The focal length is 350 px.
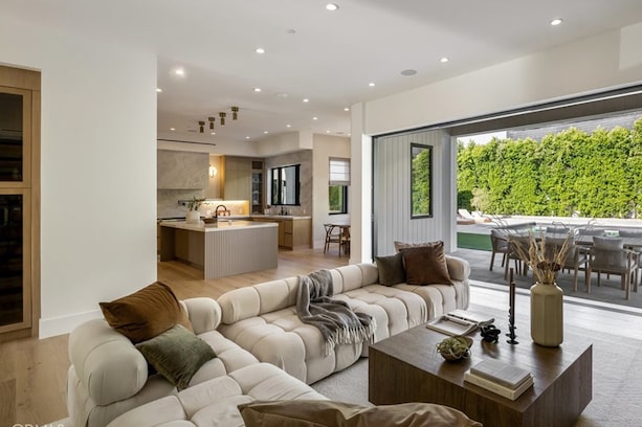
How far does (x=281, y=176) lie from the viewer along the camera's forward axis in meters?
10.8

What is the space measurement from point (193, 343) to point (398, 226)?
5.42 m

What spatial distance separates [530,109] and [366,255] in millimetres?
3476

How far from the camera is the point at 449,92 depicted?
510cm

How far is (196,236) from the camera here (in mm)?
6555

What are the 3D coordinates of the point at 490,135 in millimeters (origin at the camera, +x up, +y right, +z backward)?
(1323, 2880, -5977)

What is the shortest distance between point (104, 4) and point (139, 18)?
0.98 ft

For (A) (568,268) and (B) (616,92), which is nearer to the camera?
(B) (616,92)

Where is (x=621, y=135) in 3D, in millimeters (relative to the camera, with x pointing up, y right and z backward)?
(1017, 3918, -4562)

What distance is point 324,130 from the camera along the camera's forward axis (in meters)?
9.14

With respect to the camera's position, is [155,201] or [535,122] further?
[535,122]

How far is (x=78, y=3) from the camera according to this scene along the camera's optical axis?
3146 mm

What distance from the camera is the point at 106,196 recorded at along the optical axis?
389cm

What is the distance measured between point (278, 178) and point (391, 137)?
5147 mm

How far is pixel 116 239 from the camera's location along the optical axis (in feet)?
13.0

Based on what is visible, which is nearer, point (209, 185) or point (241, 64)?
point (241, 64)

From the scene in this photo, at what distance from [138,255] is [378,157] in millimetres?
4313

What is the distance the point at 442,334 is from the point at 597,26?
11.6 ft

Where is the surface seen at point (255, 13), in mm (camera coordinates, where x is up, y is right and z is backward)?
(1855, -609, -3305)

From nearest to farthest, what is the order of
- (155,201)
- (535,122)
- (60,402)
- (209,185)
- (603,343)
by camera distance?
1. (60,402)
2. (603,343)
3. (155,201)
4. (535,122)
5. (209,185)

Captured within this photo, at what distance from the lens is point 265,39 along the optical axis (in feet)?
12.6

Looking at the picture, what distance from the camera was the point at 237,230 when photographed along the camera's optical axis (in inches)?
249

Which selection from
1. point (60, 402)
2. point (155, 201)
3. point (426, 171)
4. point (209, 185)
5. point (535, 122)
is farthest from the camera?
point (209, 185)
